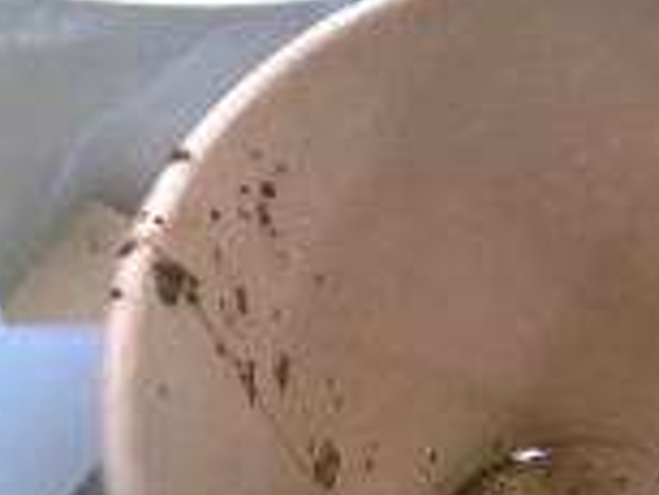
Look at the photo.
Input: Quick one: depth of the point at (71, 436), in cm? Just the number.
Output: 16.4
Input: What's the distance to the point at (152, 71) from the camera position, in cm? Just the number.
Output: 32.6
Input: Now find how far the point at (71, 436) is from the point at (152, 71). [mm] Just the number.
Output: 185
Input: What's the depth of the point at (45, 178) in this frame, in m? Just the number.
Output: 0.369
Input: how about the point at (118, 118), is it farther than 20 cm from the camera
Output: Yep.
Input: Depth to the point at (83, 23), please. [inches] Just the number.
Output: 11.6
